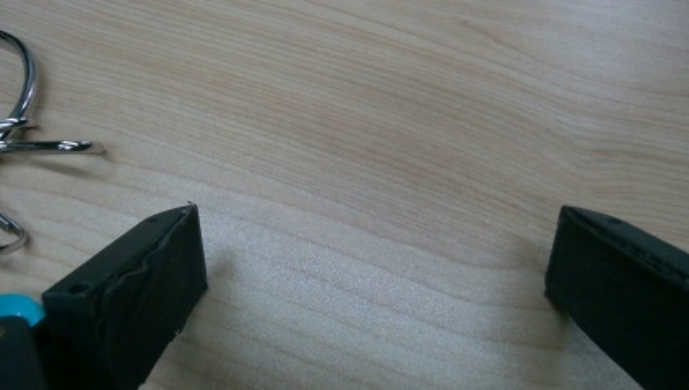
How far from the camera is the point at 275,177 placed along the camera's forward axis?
11.1 cm

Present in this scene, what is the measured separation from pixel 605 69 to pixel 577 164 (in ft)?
0.16

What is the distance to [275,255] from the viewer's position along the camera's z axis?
0.10m

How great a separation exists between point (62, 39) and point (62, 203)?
0.07 metres

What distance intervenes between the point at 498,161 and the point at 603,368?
0.06m

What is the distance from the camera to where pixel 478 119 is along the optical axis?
12.3 cm

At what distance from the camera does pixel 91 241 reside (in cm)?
10.1

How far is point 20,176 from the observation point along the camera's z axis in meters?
0.11

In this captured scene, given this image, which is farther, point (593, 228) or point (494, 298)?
point (494, 298)

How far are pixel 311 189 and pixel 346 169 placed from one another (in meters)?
0.01

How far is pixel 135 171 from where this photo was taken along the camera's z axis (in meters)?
0.11

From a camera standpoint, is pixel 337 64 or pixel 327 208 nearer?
pixel 327 208

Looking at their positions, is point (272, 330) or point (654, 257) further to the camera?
point (272, 330)

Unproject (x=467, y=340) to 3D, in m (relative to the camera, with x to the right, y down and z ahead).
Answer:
(0.032, 0.038, 0.091)

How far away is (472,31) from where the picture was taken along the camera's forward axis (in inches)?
5.61

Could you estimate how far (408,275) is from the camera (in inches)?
3.86

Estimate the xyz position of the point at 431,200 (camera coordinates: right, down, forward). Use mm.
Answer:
(27, 2, 108)

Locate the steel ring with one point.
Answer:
[21, 90]
